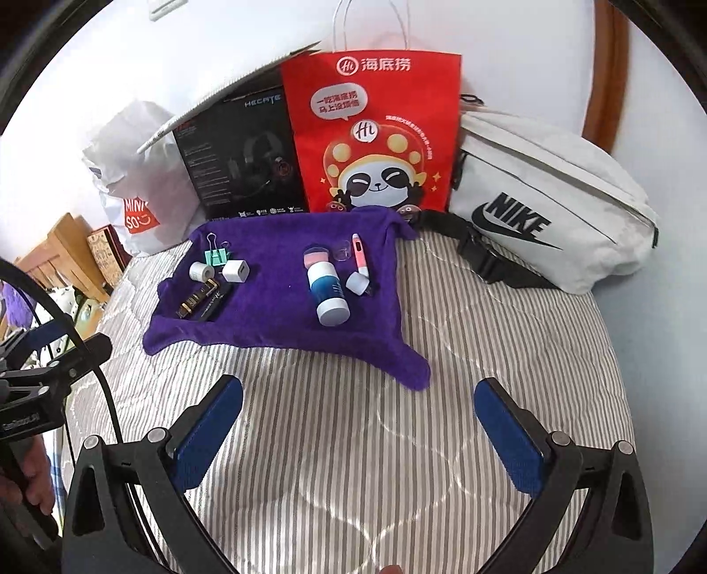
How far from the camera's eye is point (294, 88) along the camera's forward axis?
0.265 m

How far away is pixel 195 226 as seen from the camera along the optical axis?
1.500 feet

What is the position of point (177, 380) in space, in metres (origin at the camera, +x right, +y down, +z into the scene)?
(-0.239, 0.105, 0.288)

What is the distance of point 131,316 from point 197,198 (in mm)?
255

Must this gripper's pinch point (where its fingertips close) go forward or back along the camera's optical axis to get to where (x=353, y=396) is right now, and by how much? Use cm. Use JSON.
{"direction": "forward", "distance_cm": 14.0}

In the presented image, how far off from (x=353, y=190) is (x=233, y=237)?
0.708 ft

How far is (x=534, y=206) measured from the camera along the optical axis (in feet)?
0.943

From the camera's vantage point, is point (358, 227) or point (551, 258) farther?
point (358, 227)

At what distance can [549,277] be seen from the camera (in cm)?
32.2

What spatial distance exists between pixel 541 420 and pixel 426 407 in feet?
0.452

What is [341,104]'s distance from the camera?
0.943 ft

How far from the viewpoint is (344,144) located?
0.334 meters

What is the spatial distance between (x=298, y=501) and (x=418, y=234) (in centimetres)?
39.0

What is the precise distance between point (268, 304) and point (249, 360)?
0.260 ft

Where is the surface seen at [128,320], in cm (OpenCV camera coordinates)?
(-41.0, 3.6, 35.4)

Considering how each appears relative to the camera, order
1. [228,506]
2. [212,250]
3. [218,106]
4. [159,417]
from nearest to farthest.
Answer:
1. [228,506]
2. [159,417]
3. [218,106]
4. [212,250]

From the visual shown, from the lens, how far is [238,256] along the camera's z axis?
0.404 metres

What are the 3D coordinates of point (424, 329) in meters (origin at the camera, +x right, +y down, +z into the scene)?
(0.077, 0.034, 0.312)

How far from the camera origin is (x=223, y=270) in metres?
0.355

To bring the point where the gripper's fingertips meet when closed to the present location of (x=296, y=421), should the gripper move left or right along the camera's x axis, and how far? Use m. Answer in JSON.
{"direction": "left", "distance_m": 0.066}

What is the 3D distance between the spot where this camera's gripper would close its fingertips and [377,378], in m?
0.158

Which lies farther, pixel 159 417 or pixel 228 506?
pixel 159 417

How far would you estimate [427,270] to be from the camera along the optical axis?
1.198 ft

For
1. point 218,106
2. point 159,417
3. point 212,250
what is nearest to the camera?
point 159,417

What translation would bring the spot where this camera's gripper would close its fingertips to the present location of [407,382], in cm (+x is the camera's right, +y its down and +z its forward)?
(4.9, 4.7, 13.8)

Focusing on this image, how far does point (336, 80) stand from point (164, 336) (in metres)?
0.412

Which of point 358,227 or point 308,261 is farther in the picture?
point 358,227
